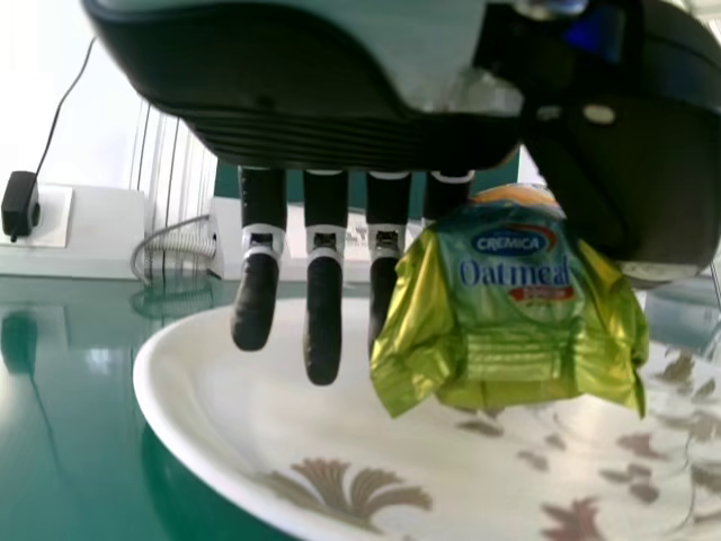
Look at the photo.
The spot at (89, 44) is it farther from camera than the spot at (662, 358)? (yes/no)

Yes.

Tell me the distance from the camera to the spot at (87, 162).

39.8 cm.

Range to the spot at (364, 516)?

9.4 cm.

What distance separates the spot at (677, 502) from the camera?

10.3 cm.

The spot at (89, 44) is how far from the spot at (662, 358)?

60.5 cm.

